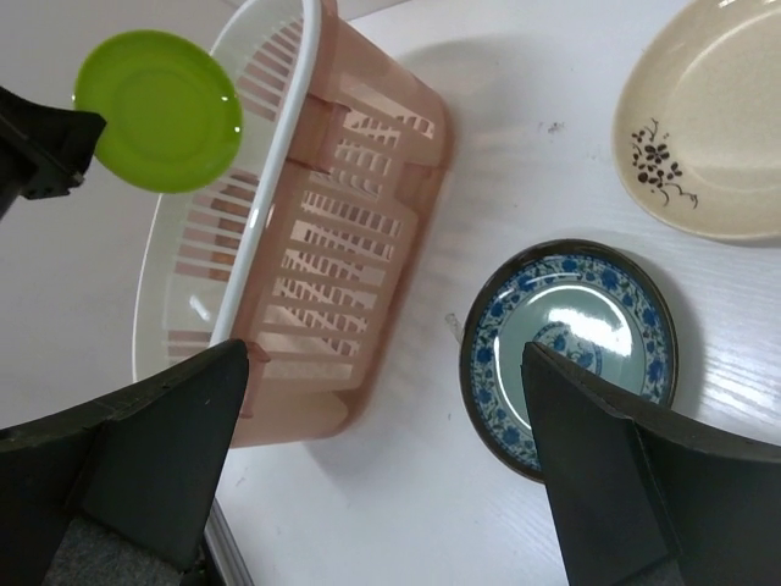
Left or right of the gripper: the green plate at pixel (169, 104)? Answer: left
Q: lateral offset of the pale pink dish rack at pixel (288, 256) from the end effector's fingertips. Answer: left 0.076 m
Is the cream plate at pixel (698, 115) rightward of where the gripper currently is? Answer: yes
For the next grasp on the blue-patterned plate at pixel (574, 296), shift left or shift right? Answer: right
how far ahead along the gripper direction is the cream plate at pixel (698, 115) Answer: 0.168 m
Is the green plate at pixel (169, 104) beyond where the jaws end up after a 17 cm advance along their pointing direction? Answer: yes
